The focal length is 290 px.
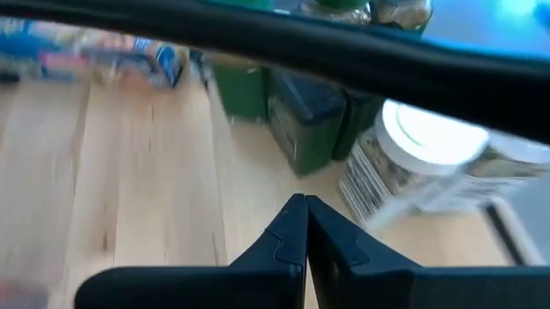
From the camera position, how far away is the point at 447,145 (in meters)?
0.124

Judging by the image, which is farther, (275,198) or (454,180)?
(275,198)

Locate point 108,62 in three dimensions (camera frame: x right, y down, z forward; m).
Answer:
(-0.179, -0.099, 0.308)

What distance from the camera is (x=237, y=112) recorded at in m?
0.244

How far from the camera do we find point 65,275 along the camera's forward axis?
245 millimetres

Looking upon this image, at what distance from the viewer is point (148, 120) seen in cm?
31.7

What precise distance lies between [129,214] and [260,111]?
0.521 ft

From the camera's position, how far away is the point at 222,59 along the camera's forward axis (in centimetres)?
18.7

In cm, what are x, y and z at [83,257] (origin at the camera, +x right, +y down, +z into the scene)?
(-16.9, 9.1, 25.1)

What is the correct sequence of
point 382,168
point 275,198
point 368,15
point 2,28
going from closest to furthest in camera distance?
1. point 382,168
2. point 368,15
3. point 275,198
4. point 2,28

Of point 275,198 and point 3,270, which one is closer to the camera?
point 275,198

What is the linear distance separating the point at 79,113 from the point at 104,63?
66 mm

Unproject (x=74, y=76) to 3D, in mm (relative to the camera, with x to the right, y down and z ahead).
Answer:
(-237, -92, 339)

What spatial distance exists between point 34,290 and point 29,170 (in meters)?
0.122

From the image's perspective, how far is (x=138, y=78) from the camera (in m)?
0.324

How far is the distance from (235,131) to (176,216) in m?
0.097

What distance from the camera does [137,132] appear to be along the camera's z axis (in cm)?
31.0

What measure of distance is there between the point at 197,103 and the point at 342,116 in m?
0.202

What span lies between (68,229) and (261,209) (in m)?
0.188

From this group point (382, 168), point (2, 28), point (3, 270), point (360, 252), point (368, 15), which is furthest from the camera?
point (2, 28)

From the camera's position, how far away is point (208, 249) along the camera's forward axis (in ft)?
0.821

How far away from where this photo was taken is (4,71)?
13.66 inches

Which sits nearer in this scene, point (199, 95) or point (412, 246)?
point (412, 246)
